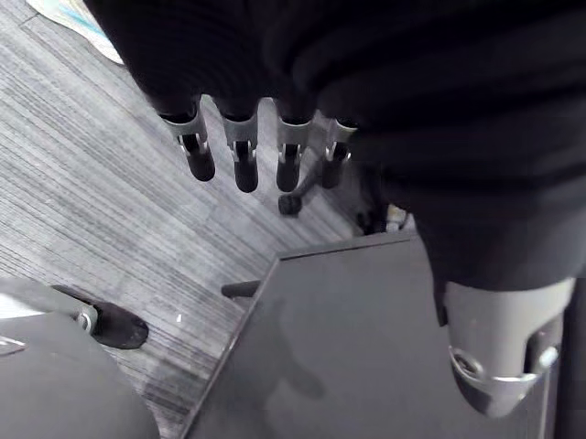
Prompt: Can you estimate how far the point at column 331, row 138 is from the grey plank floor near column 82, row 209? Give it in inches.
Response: 22.3

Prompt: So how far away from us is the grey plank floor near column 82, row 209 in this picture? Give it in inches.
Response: 20.4

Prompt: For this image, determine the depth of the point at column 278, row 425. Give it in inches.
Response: 10.2

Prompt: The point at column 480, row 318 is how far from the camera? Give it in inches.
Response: 2.6

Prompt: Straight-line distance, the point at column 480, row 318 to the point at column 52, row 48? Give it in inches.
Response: 30.9

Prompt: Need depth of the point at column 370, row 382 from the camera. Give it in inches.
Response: 8.5

